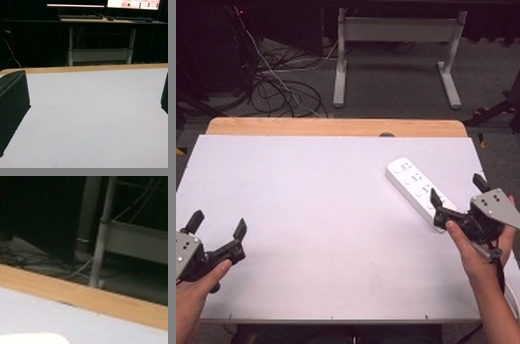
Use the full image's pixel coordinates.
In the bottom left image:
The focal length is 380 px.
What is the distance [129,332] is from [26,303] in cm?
12.0

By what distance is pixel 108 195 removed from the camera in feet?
5.938

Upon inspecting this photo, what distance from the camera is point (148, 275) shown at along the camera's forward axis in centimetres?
245.6

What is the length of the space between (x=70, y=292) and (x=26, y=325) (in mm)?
129

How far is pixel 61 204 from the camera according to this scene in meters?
2.293

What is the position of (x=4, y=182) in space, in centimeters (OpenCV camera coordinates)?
(-50.2, -48.7, 233.6)

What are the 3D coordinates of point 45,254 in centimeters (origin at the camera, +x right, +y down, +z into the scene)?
(-25.4, -3.3, 245.9)

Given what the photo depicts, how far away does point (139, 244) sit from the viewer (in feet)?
6.388

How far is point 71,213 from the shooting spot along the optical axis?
229.0 cm

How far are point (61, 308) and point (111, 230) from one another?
1.526m

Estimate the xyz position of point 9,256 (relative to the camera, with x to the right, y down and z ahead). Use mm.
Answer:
(-473, -21, 2348)

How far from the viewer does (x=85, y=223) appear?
2.330 metres

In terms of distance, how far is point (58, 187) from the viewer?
2.265 metres

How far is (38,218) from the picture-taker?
2.356m

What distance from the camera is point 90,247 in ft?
7.753
